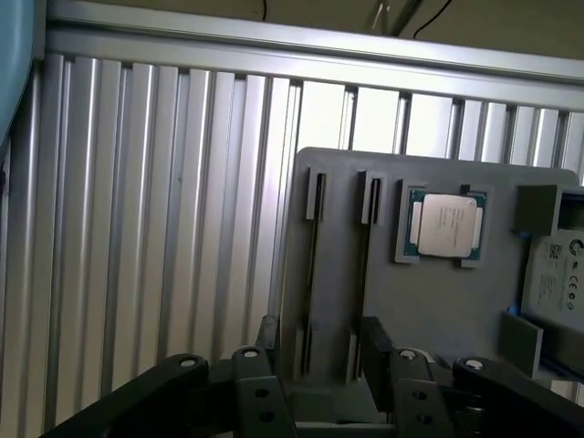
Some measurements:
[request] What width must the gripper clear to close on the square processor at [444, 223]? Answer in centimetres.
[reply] Approx. 5.1 cm
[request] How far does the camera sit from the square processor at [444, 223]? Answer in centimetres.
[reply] Approx. 24.4 cm
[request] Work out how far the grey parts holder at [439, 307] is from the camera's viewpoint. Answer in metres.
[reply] Approx. 0.262 m
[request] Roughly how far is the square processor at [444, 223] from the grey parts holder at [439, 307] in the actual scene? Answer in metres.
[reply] Approx. 0.065 m
